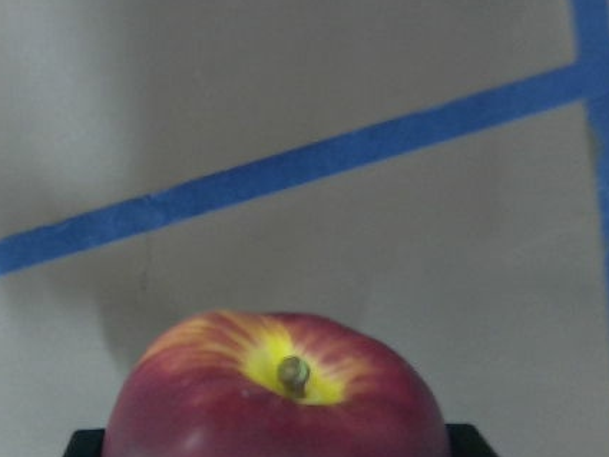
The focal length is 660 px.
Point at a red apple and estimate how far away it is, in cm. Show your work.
Position in the image: (277, 433)
Endpoints: (106, 433), (444, 433)
Apparent span = 444 − 106 = 338 px
Physical span ≈ 7.1 cm
Distance from the camera = focal length × physical span / apparent span = 660 × 7.1 / 338 = 13.9 cm
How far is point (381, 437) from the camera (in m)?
0.130
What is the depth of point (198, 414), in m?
0.130
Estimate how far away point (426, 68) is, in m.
0.194
